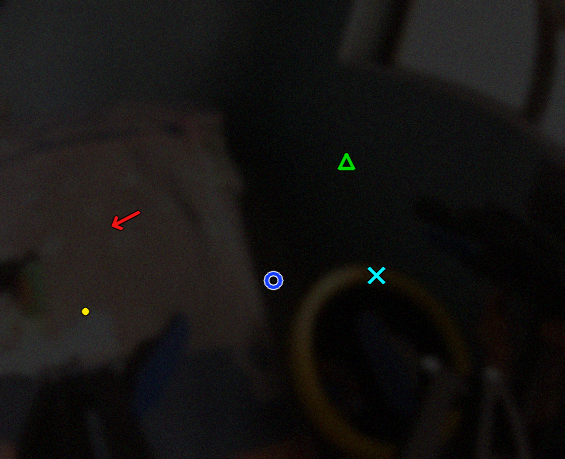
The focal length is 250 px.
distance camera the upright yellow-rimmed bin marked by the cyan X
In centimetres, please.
about 34.3 centimeters
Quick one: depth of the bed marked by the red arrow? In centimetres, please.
about 37.5 centimeters
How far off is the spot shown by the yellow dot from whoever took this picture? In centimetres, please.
about 23.1 centimeters
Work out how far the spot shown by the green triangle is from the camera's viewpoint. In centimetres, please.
about 74.0 centimeters
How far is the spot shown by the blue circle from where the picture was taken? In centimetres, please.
about 101.2 centimeters
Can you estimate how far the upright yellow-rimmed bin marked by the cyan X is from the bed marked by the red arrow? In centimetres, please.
about 45.9 centimeters
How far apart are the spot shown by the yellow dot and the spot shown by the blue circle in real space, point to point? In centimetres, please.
about 82.0 centimeters
